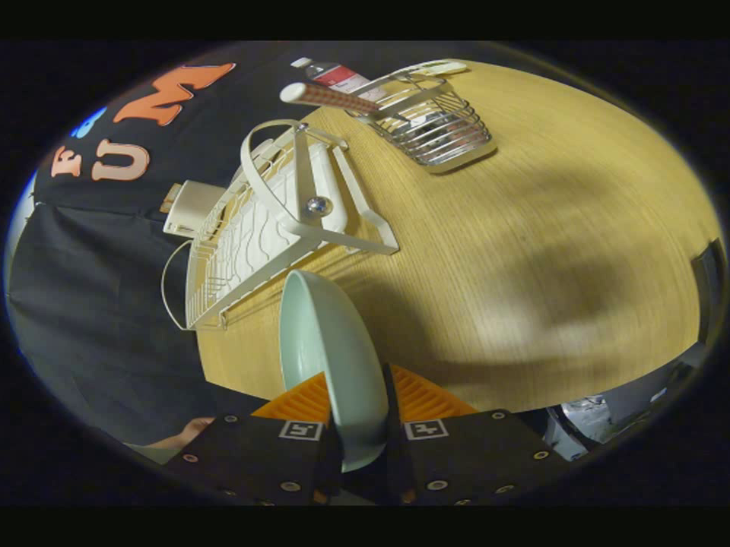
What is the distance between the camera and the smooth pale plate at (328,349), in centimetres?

Around 9.3 centimetres.

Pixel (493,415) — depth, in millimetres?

Around 68 millimetres.

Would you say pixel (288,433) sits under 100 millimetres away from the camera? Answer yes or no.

Yes.

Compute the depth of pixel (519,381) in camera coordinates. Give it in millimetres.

Around 120 millimetres.

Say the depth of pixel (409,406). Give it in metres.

Around 0.088 metres.

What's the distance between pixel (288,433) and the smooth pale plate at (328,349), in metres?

Around 0.040 metres.

